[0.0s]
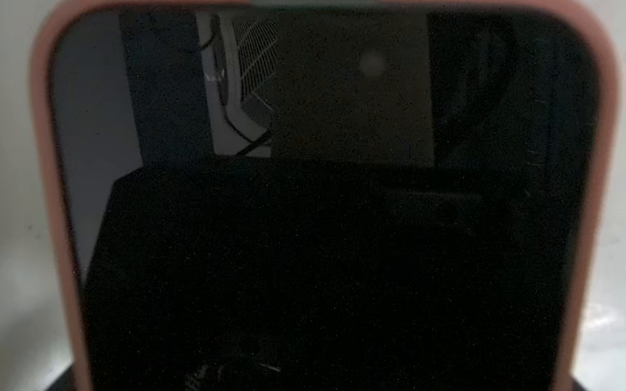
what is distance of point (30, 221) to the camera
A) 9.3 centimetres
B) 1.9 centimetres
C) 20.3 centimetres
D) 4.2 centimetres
A)
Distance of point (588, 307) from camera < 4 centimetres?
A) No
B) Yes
A)
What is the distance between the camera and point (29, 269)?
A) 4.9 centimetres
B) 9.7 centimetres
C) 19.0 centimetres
B)
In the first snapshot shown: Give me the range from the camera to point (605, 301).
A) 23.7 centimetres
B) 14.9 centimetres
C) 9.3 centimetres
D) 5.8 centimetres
C)
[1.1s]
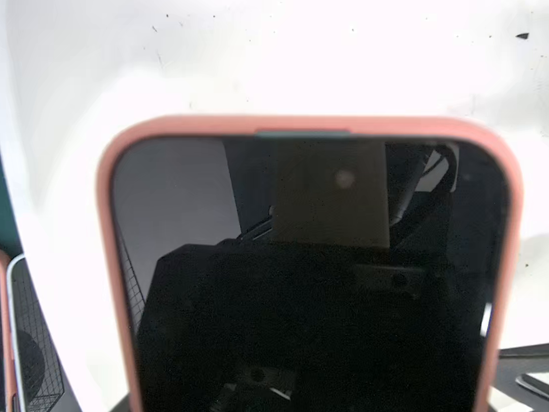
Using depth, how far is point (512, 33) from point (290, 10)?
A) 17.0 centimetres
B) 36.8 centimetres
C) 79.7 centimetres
A)
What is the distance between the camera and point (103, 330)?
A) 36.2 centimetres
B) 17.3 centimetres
B)
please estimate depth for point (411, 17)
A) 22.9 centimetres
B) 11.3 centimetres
A)
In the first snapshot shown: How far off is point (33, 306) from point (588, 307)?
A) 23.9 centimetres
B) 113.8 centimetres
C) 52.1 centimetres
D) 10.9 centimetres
D)
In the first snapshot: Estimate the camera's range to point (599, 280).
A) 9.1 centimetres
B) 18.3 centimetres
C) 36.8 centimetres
A)
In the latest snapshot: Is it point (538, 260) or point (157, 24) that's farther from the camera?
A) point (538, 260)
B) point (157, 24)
A)
